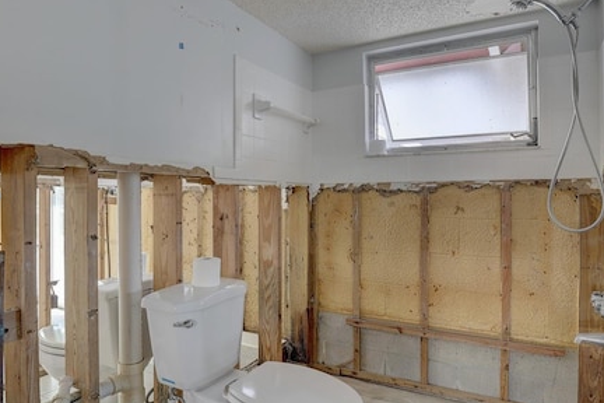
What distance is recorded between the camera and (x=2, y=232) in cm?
123

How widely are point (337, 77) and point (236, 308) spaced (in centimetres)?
179

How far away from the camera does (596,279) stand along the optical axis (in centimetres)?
241

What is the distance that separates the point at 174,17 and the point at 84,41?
500 mm

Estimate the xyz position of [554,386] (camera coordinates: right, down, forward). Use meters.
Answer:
(1.42, 1.05, 2.50)

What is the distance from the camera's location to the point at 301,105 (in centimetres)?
283

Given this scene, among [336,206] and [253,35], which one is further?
[336,206]

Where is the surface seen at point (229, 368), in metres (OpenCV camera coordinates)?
(-0.33, 0.75, 1.84)

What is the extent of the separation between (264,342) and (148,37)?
1.99m

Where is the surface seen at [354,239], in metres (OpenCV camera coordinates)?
(0.35, 0.26, 2.91)

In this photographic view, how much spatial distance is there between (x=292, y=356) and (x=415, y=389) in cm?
85

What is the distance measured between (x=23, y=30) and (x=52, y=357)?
1606 millimetres

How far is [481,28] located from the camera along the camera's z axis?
8.15 ft

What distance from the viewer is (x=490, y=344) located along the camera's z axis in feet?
8.49

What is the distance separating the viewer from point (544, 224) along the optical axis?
2.51 metres

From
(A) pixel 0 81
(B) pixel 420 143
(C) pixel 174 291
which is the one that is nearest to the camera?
(A) pixel 0 81

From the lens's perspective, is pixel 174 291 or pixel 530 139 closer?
pixel 174 291

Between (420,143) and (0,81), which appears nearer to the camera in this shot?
(0,81)

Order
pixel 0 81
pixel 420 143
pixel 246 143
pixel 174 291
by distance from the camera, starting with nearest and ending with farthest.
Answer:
pixel 0 81
pixel 174 291
pixel 246 143
pixel 420 143

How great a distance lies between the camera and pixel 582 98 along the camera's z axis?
7.72 feet

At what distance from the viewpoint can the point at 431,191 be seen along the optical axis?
2.73 metres

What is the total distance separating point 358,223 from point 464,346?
993 millimetres

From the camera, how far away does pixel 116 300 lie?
2.05m
